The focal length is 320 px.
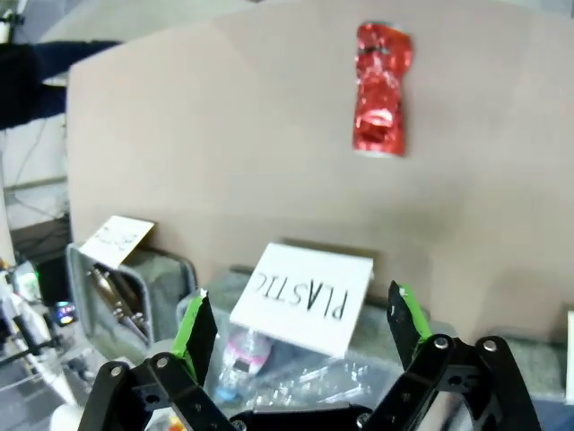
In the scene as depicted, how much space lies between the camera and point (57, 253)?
55.18 inches

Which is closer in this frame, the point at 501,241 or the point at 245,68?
the point at 501,241

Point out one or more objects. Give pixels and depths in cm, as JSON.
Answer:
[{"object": "red can", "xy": [381, 89], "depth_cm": 27.1}]

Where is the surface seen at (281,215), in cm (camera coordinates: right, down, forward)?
(-0.7, -0.8, 39.3)

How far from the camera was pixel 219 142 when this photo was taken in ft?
1.357

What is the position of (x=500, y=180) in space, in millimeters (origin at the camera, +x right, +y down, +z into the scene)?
(208, -39, 270)

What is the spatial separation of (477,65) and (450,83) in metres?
0.035

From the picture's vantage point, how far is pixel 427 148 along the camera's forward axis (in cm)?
29.9

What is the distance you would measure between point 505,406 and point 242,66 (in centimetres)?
41.1

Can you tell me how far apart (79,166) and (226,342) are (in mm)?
495

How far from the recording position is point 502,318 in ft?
0.952

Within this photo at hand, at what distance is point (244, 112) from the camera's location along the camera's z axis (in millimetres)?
388

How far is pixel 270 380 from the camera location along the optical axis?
43.2cm

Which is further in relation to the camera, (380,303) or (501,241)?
(380,303)

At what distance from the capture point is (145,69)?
45.5 centimetres

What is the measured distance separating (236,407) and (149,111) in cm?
47.8

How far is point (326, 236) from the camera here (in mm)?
371

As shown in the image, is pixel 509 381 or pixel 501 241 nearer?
pixel 509 381
